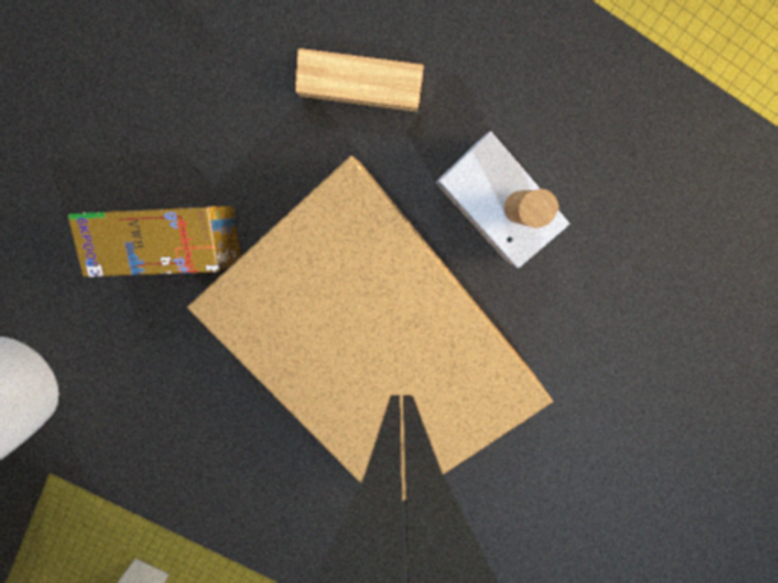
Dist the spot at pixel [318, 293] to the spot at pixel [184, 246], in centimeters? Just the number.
9.4
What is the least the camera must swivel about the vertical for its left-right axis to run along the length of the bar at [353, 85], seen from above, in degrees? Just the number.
7
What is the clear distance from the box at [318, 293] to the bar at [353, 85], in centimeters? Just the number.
3.7
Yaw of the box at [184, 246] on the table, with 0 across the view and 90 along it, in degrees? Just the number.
3
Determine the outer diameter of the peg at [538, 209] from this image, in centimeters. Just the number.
2.1
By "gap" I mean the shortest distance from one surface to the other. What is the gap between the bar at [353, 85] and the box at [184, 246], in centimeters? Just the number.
9.1
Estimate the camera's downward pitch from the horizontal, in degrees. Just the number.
75
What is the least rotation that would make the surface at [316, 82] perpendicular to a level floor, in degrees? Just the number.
90
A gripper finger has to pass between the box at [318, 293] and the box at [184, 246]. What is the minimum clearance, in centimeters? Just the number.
0.4
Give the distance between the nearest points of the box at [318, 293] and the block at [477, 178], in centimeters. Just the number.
3.2
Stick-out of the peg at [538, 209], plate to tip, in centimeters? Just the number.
3.4
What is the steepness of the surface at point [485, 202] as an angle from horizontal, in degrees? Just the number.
0
